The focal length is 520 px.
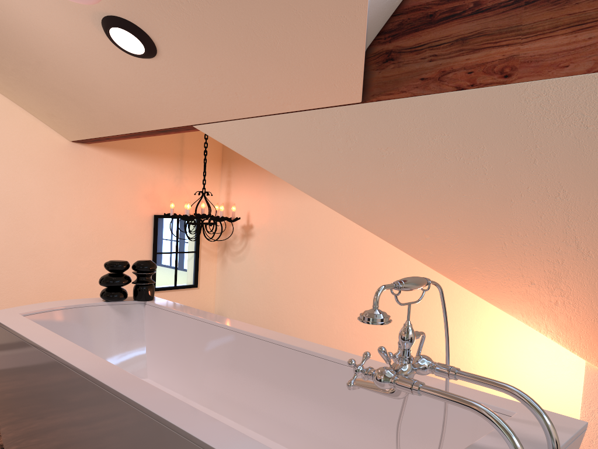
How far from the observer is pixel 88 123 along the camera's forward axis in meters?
3.22

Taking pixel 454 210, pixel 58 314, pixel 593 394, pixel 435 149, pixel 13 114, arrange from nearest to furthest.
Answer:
pixel 435 149 < pixel 454 210 < pixel 593 394 < pixel 58 314 < pixel 13 114

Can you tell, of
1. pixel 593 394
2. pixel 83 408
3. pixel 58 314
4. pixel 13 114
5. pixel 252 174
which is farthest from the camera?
pixel 252 174

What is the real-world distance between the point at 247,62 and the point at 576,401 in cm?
232

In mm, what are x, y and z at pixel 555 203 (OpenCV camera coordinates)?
(838, -136, 1694)

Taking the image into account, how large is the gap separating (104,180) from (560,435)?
11.5ft

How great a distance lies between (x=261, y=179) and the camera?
429 cm

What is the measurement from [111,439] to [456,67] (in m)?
1.52

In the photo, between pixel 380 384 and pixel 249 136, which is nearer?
pixel 380 384

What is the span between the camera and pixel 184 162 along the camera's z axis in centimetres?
439

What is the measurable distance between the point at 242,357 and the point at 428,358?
1.04 metres

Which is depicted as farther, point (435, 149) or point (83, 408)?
point (435, 149)

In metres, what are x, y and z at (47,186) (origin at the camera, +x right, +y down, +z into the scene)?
(-1.76, -0.41, 3.61)

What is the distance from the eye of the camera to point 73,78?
2.72 m

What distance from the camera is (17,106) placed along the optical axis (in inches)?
135

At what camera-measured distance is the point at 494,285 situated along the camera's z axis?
6.92 feet

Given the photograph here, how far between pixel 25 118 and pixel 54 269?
1.05 meters

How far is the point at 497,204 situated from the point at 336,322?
210cm

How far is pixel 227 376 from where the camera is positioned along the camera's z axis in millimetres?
2169

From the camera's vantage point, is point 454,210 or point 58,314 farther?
point 58,314

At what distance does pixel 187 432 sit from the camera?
1.15 metres

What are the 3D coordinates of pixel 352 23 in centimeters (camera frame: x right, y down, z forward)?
(16, -68, 158)

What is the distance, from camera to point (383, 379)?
1.12 metres
